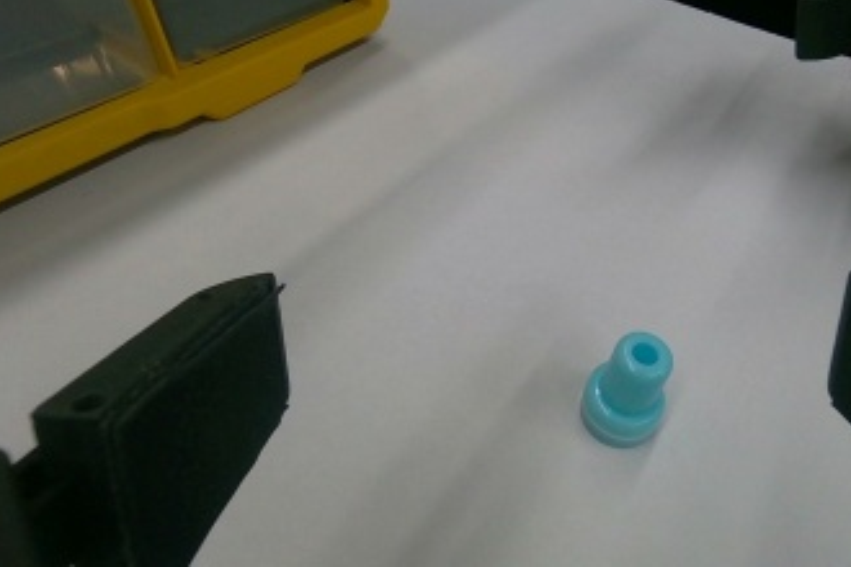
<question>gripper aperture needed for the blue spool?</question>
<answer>I'd estimate 2.4 centimetres.</answer>
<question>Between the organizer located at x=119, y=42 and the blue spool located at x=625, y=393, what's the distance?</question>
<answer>Around 25.1 centimetres, point to point.</answer>
